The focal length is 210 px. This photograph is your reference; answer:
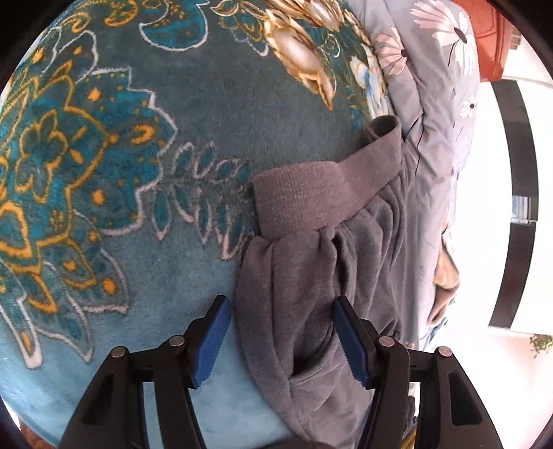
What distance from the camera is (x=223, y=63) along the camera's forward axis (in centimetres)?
10.5

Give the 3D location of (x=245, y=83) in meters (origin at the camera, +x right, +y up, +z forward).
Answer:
(-0.024, 0.113, 0.120)

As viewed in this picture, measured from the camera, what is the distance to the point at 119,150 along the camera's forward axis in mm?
75

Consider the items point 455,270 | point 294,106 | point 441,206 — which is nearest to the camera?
point 294,106

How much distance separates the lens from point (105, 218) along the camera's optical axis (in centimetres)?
7.5

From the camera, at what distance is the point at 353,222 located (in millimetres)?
149

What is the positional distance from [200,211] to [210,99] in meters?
0.07

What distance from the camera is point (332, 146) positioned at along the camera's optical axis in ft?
0.62

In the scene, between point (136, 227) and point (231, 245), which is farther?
point (231, 245)

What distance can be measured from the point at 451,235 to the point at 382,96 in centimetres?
47.5

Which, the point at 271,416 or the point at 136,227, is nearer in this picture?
the point at 136,227

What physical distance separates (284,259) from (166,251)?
0.214ft

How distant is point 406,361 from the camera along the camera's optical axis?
0.06 meters

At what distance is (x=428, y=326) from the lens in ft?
1.55

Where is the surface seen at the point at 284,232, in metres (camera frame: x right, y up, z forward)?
(0.003, 0.005, 0.131)

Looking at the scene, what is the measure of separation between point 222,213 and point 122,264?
6.3cm

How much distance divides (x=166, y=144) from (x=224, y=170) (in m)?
0.04

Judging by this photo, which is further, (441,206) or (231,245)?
(441,206)

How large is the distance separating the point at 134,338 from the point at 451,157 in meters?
0.55

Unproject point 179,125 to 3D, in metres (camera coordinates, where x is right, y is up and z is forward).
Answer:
(-0.055, 0.064, 0.095)

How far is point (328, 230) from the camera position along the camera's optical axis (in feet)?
0.44

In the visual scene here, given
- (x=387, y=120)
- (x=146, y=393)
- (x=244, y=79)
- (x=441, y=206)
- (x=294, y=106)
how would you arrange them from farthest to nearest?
(x=441, y=206) → (x=387, y=120) → (x=294, y=106) → (x=244, y=79) → (x=146, y=393)

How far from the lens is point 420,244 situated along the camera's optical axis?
14.75 inches
